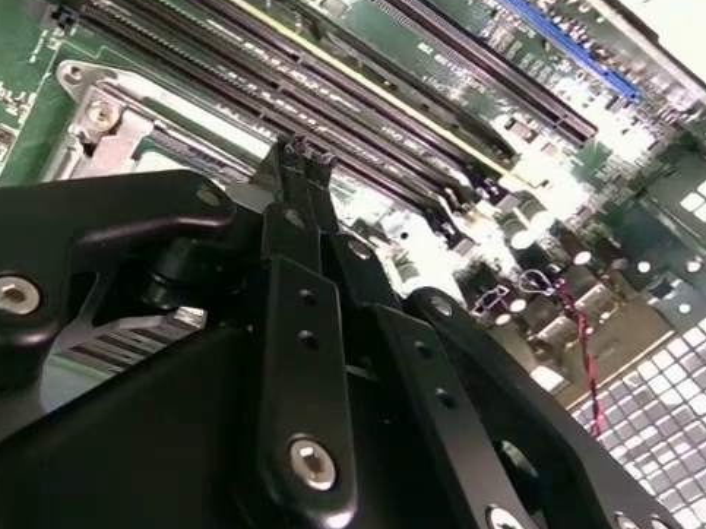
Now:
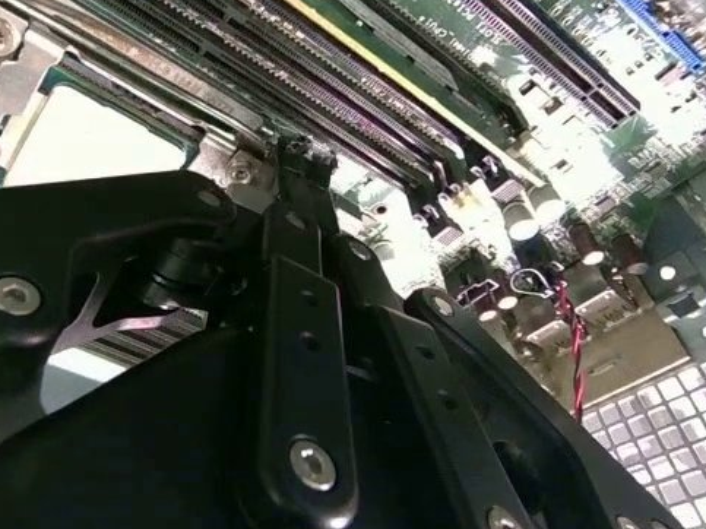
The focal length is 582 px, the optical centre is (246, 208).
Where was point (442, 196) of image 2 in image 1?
[455, 214]
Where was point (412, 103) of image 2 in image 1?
[423, 142]
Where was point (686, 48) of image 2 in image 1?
[622, 83]
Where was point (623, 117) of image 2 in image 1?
[586, 139]
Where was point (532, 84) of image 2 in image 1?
[513, 120]
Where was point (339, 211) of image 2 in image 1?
[369, 236]
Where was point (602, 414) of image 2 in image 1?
[612, 391]
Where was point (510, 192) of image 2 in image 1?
[508, 206]
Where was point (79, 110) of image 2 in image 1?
hidden
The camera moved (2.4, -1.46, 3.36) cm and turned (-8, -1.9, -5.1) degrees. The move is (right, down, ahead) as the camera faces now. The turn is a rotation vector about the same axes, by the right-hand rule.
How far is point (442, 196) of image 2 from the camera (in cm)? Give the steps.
Match in image 1: (455, 214)
Lens distortion: small
With the camera's turn undone = (455, 214) rotated by (8, 1.9, 5.1) degrees = (481, 152)
Disparity in y = 152 - 196 = -44 px
Pixels from centre = 152 - 208 = -56 px
Depth = (focal length · move down - pixels from centre · move ahead) / disparity = (582 · (-1.46) - (-56) · 3.36) / (-44) = (-849.72 - (-188.16)) / (-44) = -661.56 / (-44) = 15.0 cm
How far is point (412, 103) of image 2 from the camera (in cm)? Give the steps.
Match in image 1: (423, 142)
Lens distortion: small
With the camera's turn undone = (423, 142) rotated by (8, 1.9, 5.1) degrees = (458, 74)
Disparity in x = 458 - 412 = 46 px
Pixels from centre = 458 - 246 = 212 px
Depth = (focal length · move right - pixels from centre · move ahead) / disparity = (582 · 2.4 - 212 · 3.36) / 46 = (1396.8 - 712.32) / 46 = 684.48 / 46 = 14.9 cm
